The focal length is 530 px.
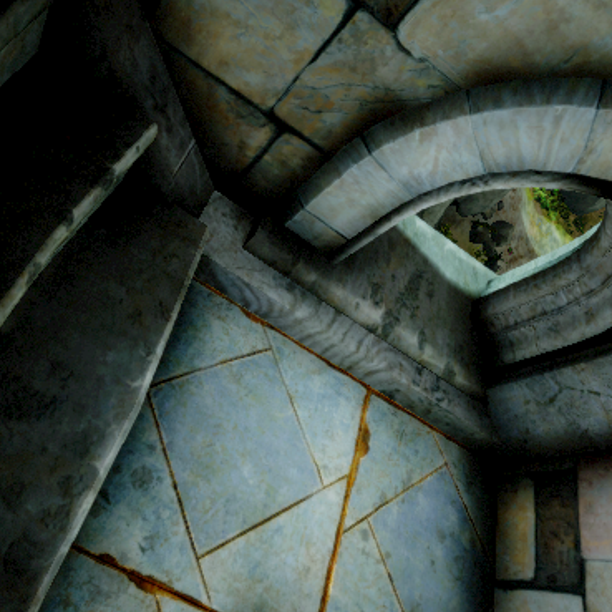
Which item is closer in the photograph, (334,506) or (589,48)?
(589,48)

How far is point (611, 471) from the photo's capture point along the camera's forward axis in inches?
80.9

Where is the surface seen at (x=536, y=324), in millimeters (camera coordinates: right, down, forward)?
(887, 54, 2180)

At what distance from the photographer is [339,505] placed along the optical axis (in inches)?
76.4

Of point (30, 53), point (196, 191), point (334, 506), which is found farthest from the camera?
point (334, 506)

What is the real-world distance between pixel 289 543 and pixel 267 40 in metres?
1.54

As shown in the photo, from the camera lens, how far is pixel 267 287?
1.89m

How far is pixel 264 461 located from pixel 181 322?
534 mm

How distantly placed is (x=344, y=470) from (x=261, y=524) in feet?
1.25

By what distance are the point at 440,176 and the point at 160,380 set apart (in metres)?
1.09

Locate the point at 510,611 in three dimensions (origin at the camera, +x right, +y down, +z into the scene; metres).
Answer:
(0.71, 1.06, 2.12)

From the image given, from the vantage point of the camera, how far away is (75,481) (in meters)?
1.24

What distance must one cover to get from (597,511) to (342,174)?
1.45m

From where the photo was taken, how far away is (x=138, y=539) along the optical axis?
5.03 ft

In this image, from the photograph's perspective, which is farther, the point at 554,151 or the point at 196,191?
the point at 196,191

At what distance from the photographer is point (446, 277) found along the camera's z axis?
243 cm

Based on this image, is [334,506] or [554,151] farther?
[334,506]

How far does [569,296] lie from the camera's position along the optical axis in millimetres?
2068

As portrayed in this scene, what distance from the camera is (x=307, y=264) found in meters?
1.99

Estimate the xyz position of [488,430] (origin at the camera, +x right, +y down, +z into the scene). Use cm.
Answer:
(71, 48, 228)

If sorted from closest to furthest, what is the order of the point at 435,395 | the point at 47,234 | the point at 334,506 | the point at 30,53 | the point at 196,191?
1. the point at 47,234
2. the point at 30,53
3. the point at 196,191
4. the point at 334,506
5. the point at 435,395

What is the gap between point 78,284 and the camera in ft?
4.58

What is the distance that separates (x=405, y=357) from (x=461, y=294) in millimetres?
491
